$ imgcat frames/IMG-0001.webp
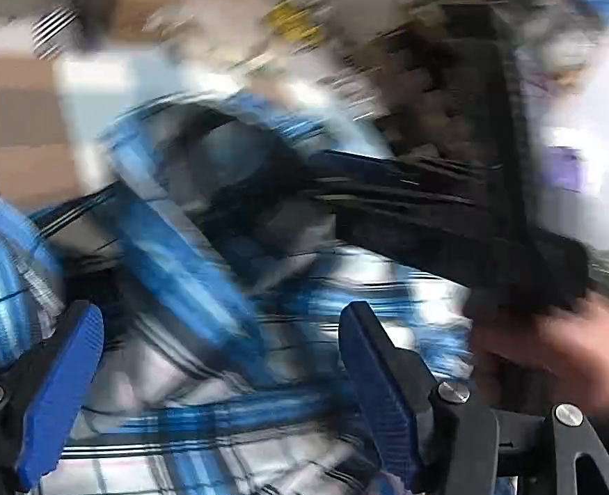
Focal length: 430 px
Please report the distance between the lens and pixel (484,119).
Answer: around 12.0 cm
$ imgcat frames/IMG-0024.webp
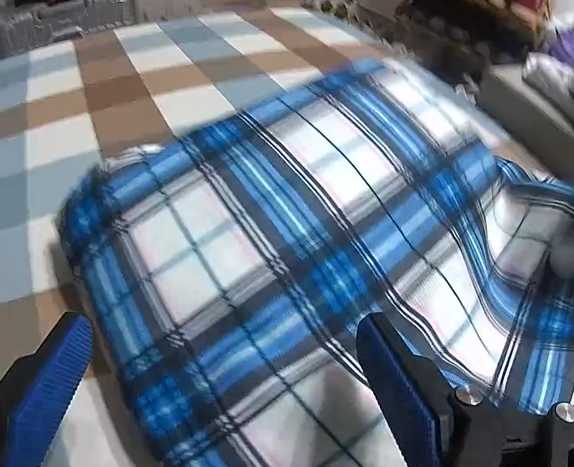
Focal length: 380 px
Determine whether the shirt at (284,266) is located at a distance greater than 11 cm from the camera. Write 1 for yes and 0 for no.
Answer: 1
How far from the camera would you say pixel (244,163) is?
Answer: around 19.2 cm
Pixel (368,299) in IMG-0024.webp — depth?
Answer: around 17.1 cm
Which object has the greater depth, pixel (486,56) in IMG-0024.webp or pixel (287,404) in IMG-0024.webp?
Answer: pixel (486,56) in IMG-0024.webp
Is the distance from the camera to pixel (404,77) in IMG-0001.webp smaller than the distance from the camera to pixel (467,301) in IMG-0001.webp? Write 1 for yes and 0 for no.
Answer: 0
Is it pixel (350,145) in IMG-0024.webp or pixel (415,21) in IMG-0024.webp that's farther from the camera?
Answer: pixel (415,21) in IMG-0024.webp
